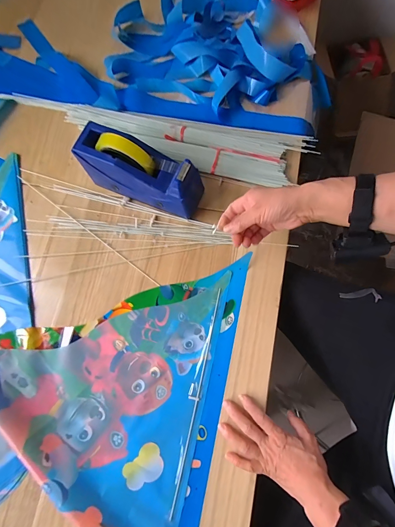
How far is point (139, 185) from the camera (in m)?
0.47
